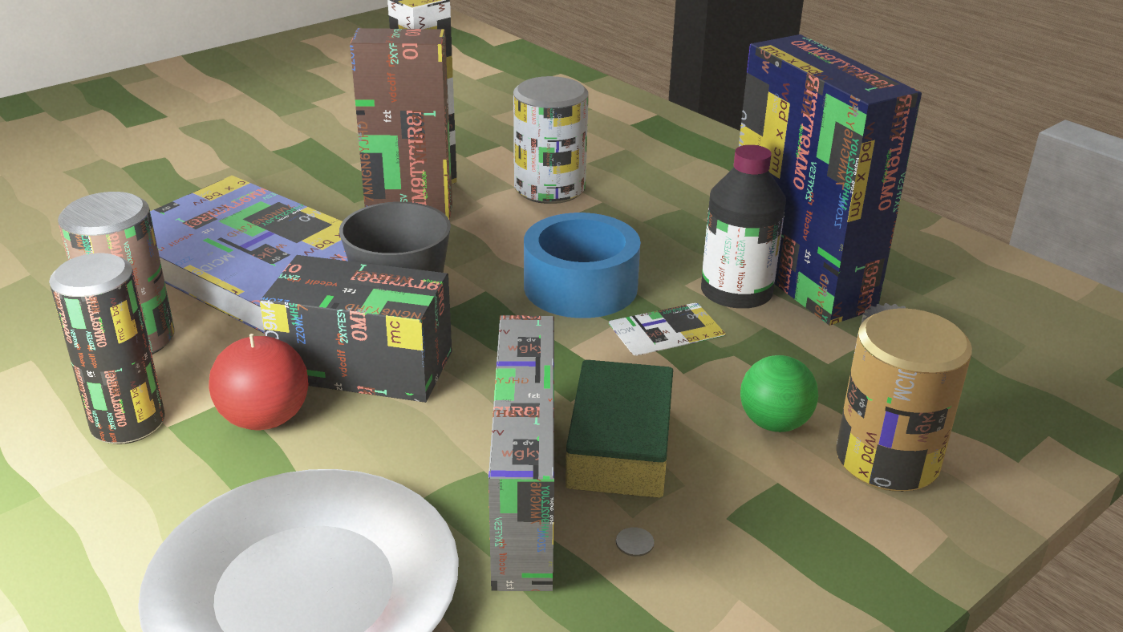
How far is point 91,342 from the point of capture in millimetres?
762

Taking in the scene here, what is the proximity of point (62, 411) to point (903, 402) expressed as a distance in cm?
61.0

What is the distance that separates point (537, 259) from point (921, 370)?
34.9cm

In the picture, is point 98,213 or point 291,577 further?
point 98,213

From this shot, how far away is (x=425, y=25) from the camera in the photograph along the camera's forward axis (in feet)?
3.493

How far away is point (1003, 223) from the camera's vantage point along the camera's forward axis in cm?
280.4

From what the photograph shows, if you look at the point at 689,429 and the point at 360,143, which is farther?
the point at 360,143

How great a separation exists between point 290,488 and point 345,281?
0.586 ft

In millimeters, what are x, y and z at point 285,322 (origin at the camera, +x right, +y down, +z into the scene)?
(-208, 5, 849)

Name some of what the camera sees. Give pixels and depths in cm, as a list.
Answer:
- bottle (743,232): 94.2 cm
- box (830,168): 90.7 cm

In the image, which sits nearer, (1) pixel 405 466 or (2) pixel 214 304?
(1) pixel 405 466

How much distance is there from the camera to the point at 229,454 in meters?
0.809

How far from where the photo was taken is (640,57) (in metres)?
3.736

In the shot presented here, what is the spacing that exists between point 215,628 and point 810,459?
0.421 metres

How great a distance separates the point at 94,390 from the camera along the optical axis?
786mm

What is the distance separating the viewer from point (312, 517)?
0.748 m

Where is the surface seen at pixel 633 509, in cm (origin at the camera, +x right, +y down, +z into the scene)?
(4.9, 13.2, 76.8)

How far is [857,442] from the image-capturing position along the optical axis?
780 mm
